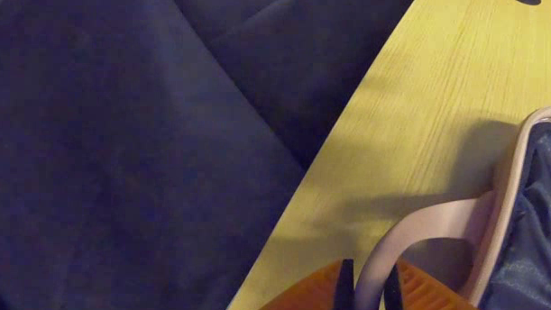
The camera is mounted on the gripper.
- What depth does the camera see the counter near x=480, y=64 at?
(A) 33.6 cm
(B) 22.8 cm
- (B)
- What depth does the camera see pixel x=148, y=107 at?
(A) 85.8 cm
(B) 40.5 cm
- (B)
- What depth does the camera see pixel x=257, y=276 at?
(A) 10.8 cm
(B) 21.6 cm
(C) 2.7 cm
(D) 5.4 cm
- (B)
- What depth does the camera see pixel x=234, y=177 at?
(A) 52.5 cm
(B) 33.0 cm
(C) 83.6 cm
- (A)
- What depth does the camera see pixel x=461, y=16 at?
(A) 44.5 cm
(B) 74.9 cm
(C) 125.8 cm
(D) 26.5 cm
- (D)
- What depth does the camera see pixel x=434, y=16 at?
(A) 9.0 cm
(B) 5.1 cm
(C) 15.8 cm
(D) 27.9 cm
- (D)
